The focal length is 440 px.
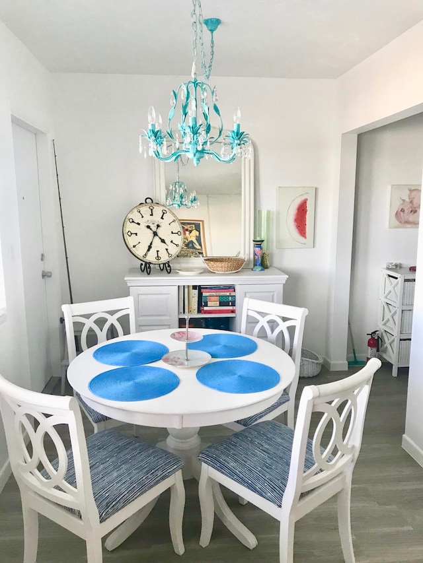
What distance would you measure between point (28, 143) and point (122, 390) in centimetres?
222

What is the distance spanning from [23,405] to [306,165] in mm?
3095

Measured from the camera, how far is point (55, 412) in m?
1.37

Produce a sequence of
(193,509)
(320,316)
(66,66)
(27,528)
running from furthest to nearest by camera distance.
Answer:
1. (320,316)
2. (66,66)
3. (193,509)
4. (27,528)

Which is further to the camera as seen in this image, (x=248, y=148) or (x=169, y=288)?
(x=169, y=288)

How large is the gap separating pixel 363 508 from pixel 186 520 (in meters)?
0.88

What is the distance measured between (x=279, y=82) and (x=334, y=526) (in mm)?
3231

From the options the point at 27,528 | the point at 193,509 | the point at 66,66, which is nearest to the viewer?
the point at 27,528

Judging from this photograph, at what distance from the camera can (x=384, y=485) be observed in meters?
2.33

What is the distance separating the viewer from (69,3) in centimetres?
225

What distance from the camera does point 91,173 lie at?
3.61 m

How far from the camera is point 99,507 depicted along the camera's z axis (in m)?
1.51

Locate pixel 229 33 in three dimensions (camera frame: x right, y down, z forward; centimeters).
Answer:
(11, -150, 263)

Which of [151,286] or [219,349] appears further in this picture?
[151,286]

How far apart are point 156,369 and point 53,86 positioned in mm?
2655

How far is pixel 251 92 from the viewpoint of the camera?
363 centimetres

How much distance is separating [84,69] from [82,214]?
3.66 ft

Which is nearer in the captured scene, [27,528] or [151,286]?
[27,528]

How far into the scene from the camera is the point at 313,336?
403cm

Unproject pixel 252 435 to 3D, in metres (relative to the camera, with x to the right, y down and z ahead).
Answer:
(0.18, 0.68, 1.92)

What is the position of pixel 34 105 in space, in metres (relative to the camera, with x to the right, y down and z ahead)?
(-1.23, -1.22, 3.03)

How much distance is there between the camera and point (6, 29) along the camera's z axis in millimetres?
2539

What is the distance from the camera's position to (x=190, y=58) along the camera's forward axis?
122 inches
